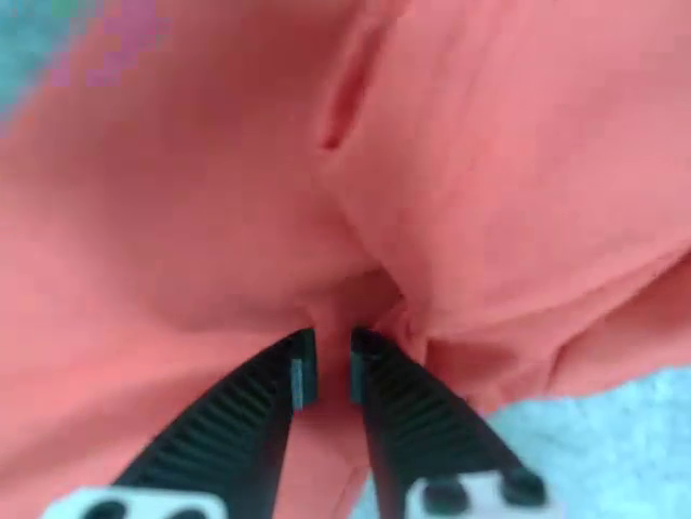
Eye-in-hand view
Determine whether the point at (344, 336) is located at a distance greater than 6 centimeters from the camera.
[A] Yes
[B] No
[A]
